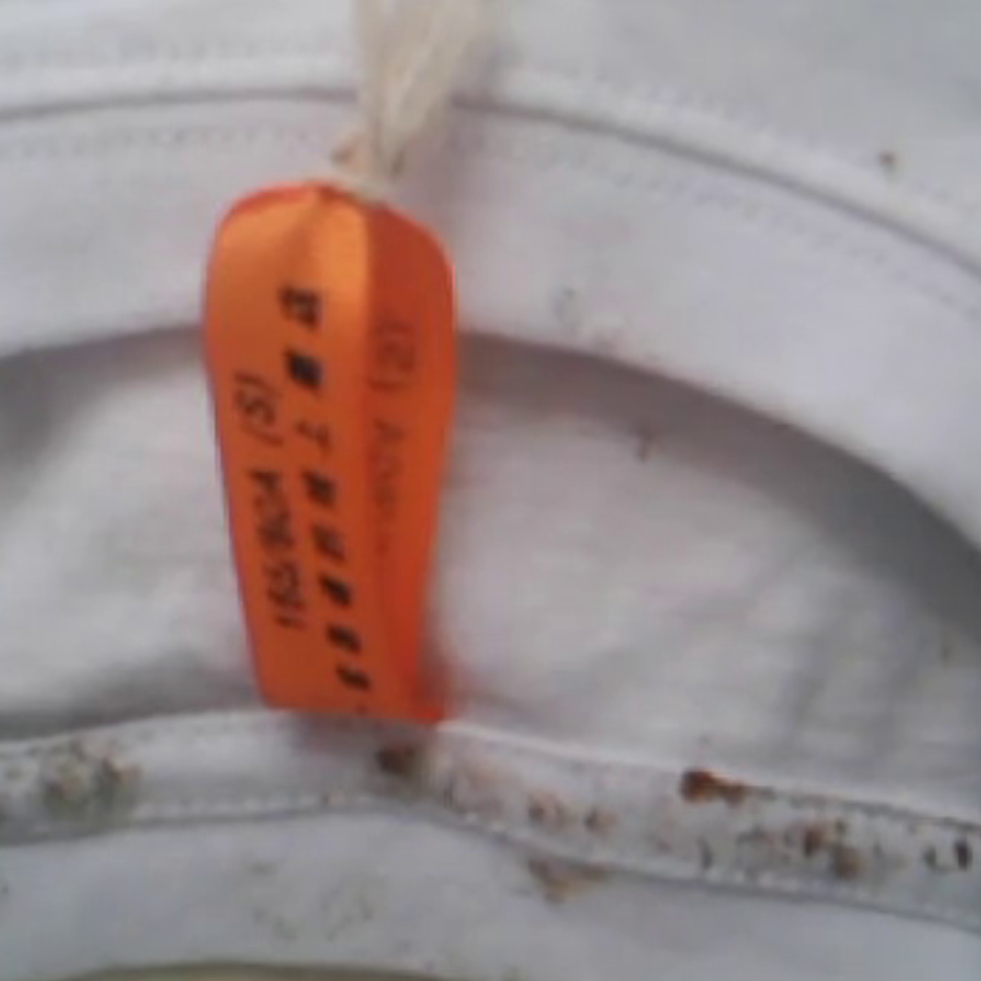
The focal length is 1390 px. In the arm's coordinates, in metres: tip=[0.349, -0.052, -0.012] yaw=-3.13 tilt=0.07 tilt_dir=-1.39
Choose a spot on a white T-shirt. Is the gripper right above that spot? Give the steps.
White T-shirt: pixel (891, 196)
Going straight down, the gripper lands at: (475, 799)
Gap right in the image ~ 0.031 m
Gap up in the image ~ 0.052 m
Image right, in the arm's axes = (cos(yaw), sin(yaw)) = (cos(-3.13), sin(-3.13)) = (-1.000, -0.012)
Image up, in the arm's axes = (-sin(yaw), cos(yaw)) = (0.012, -1.000)
Move = gap right * image right + gap up * image up = 0.031 * (-1.000, -0.012) + 0.052 * (0.012, -1.000) = (-0.030, -0.052) m
Target = tip + move = (0.349, -0.052) + (-0.030, -0.052) = (0.319, -0.104) m
Length of the move = sqrt((-0.030)**2 + (-0.052)**2) = 0.060 m
Lined up (within 0.02 m)? 0.060 >= 0.02, so no
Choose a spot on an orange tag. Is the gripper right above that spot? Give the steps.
Orange tag: pixel (332, 292)
Going straight down, the gripper lands at: (475, 799)
Gap right in the image ~ -0.009 m
Gap up in the image ~ 0.048 m
Image right, in the arm's axes = (cos(yaw), sin(yaw)) = (cos(-3.13), sin(-3.13)) = (-1.000, -0.012)
Image up, in the arm's axes = (-sin(yaw), cos(yaw)) = (0.012, -1.000)
Move = gap right * image right + gap up * image up = -0.009 * (-1.000, -0.012) + 0.048 * (0.012, -1.000) = (0.010, -0.048) m
Target = tip + move = (0.349, -0.052) + (0.010, -0.048) = (0.359, -0.100) m
Length of the move = sqrt(0.010**2 + (-0.048)**2) = 0.049 m
Lined up (within 0.02 m)? 0.049 >= 0.02, so no
